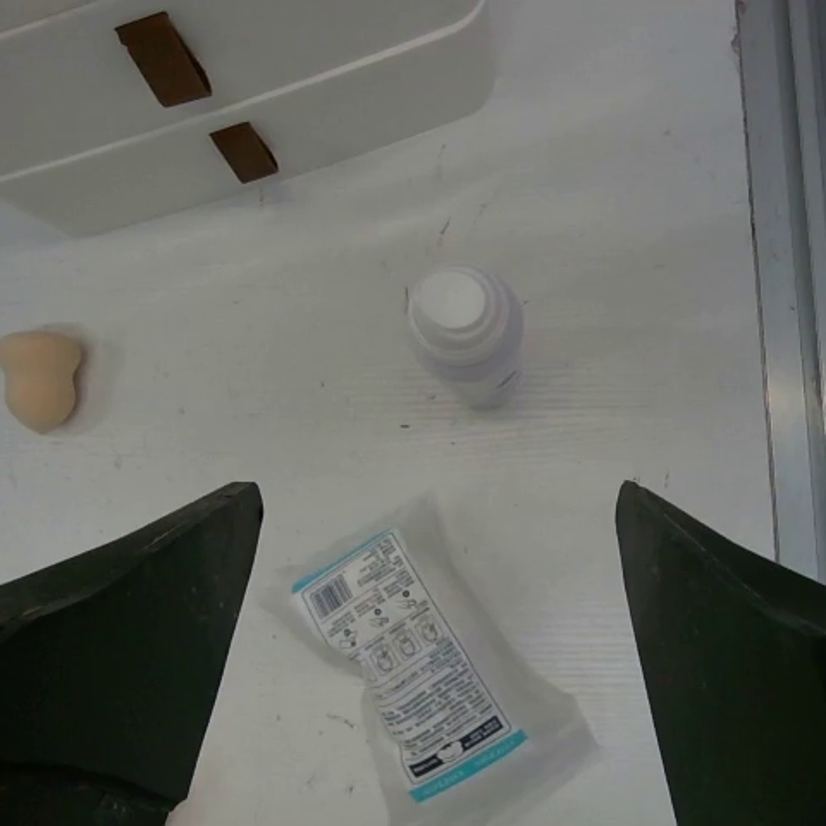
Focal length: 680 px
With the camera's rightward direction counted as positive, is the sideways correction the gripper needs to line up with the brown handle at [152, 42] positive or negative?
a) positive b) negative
b)
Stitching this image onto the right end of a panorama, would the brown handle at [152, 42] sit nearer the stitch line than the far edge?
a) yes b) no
a)
